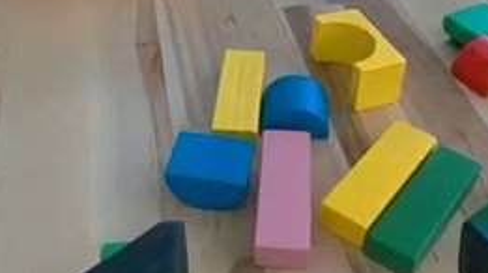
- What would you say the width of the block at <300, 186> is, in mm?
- 25 mm
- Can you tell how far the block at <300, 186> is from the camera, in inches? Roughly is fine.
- 11 in
